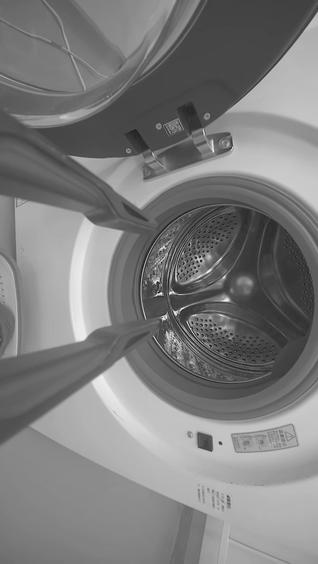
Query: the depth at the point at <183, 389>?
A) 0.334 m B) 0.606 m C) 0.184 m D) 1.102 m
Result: A
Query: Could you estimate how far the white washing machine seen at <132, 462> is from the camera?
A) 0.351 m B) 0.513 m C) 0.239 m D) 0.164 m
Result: A
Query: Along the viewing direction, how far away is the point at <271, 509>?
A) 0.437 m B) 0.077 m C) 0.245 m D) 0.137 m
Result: C
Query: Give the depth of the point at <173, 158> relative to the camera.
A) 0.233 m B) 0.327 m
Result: B
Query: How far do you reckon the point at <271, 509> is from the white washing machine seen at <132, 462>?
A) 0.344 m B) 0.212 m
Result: B
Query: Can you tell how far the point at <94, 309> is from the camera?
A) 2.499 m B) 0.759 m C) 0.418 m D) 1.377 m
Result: C
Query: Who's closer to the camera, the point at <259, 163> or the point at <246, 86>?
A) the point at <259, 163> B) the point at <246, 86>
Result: B
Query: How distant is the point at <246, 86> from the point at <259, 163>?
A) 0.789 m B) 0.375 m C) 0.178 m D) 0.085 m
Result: D
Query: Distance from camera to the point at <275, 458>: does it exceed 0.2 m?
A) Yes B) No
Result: A
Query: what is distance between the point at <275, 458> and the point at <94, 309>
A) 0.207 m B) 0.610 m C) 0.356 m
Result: C
